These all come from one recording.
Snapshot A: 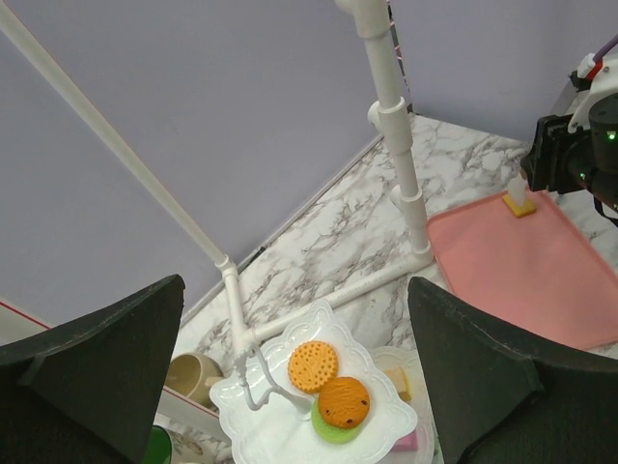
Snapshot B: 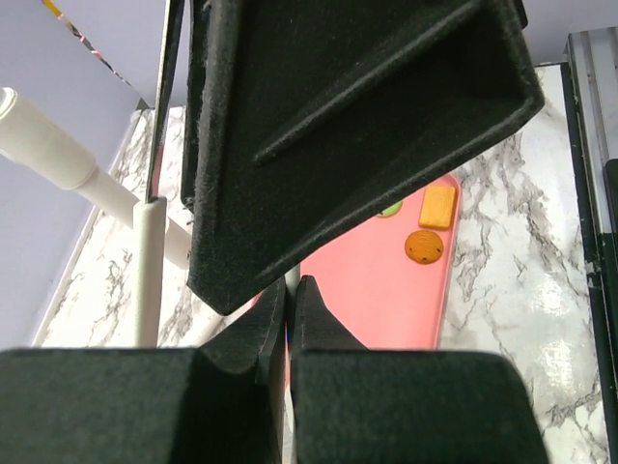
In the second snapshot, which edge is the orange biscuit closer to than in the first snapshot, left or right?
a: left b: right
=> b: right
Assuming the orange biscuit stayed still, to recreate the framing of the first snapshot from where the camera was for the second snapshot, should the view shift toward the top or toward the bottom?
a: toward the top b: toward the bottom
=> a: toward the top
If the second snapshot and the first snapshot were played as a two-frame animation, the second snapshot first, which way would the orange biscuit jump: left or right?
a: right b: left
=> b: left
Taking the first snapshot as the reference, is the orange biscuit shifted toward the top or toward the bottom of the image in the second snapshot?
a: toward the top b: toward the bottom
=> a: toward the top
